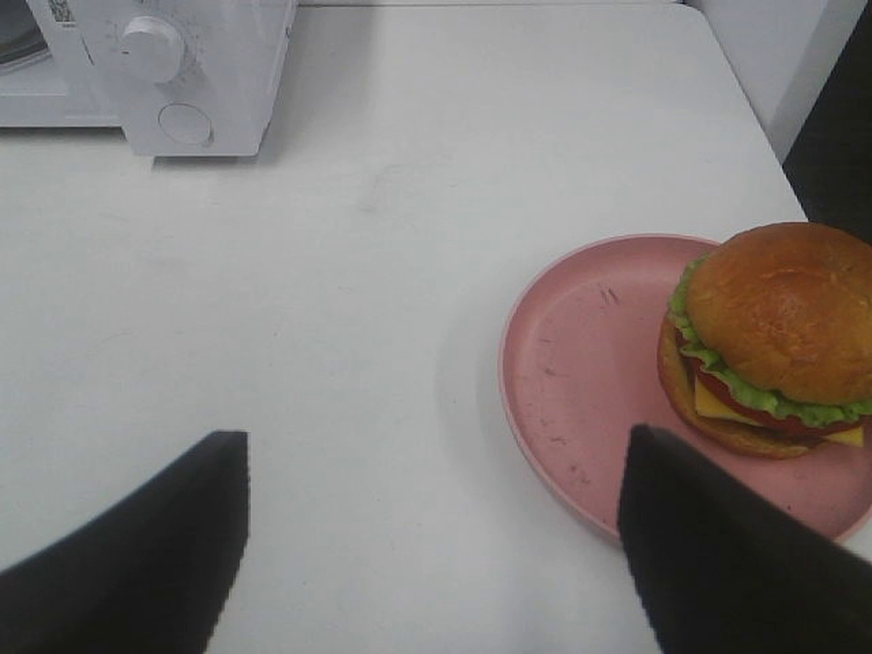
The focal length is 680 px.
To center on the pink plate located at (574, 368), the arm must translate right.
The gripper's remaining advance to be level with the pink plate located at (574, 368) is 10.3 inches.
